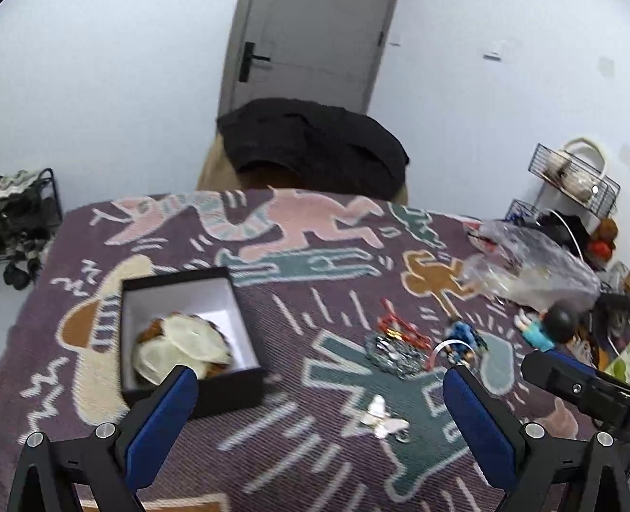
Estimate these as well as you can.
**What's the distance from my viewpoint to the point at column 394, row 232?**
It's roughly 51.8 cm from the lens.

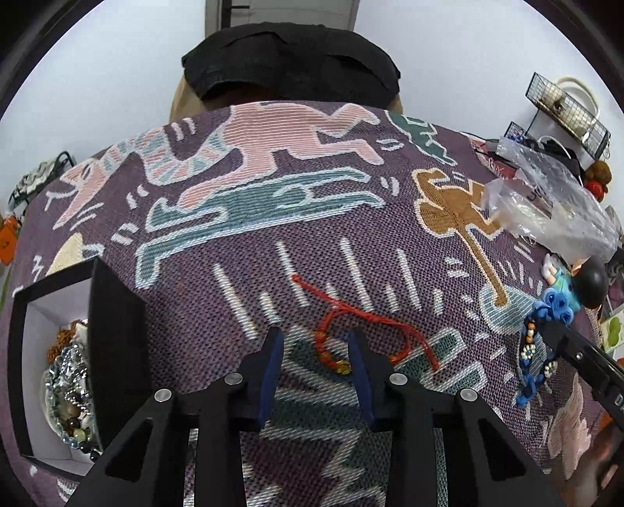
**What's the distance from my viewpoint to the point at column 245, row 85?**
It's roughly 34.0 cm from the lens.

